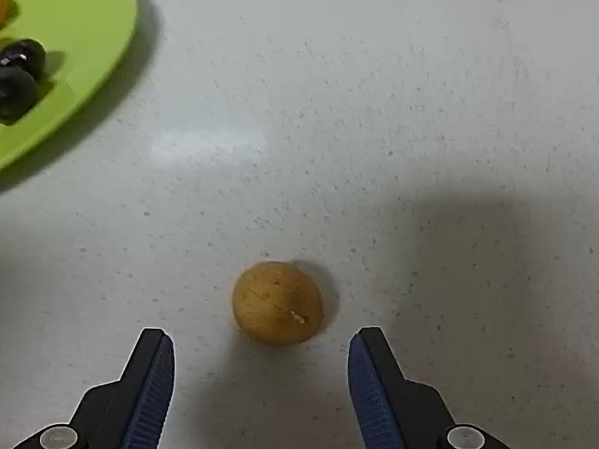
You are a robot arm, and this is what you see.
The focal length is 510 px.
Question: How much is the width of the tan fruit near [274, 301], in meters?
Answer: 0.026 m

